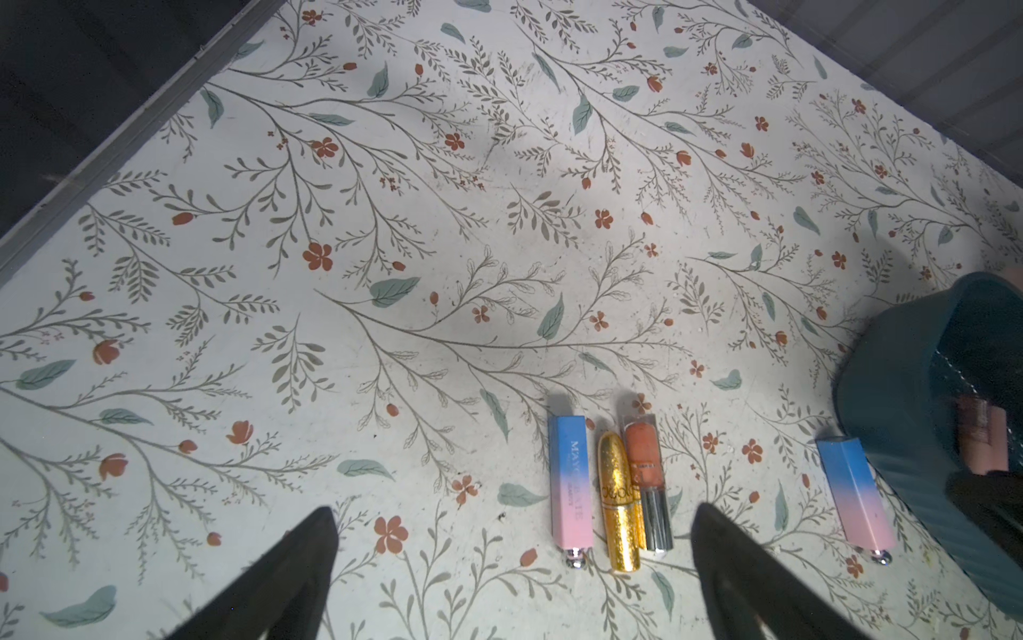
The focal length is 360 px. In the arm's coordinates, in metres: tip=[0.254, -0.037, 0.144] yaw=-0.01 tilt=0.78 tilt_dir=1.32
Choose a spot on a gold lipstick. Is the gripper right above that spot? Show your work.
Gold lipstick: pixel (613, 461)
Where the gripper would land: (460, 471)
Gap right in the picture ≈ 0.093 m
Gap up in the picture ≈ 0.006 m
Picture right, in the arm's axes = (cos(yaw), sin(yaw)) = (cos(-0.01), sin(-0.01)) = (1.000, -0.010)
Picture up, in the arm's axes = (-sin(yaw), cos(yaw)) = (0.010, 1.000)
Move = gap right × picture right + gap up × picture up = 0.093 × (1.000, -0.010) + 0.006 × (0.010, 1.000) = (0.093, 0.005) m
New position = tip + move = (0.254, -0.037) + (0.093, 0.005) = (0.347, -0.032) m
Distance to move = √(0.093² + 0.005²) = 0.093 m
Lined up (within 0.02 m)? 0.093 ≥ 0.02, so no
